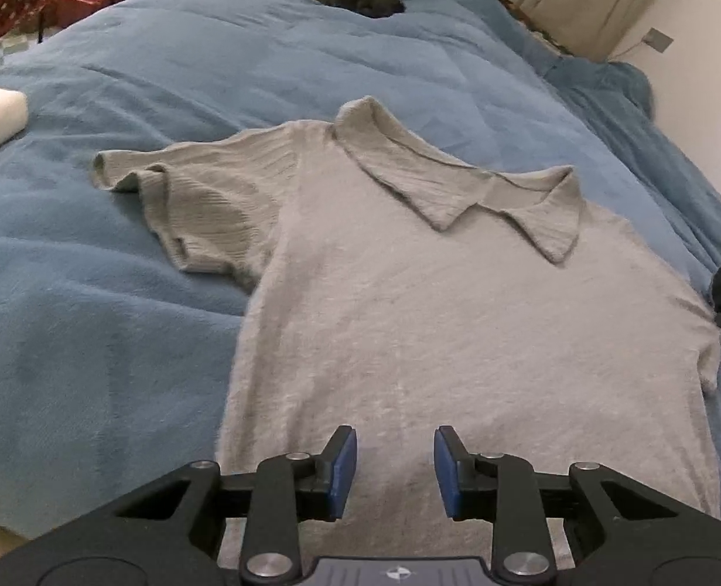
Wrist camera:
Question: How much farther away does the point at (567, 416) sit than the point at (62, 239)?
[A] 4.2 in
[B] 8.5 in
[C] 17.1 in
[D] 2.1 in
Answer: [D] 2.1 in

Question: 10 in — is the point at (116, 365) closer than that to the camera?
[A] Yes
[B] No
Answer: [A] Yes

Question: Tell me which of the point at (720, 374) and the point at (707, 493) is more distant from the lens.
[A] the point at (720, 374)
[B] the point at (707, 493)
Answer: [A] the point at (720, 374)

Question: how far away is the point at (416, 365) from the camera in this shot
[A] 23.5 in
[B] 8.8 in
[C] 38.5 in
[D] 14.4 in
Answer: [B] 8.8 in

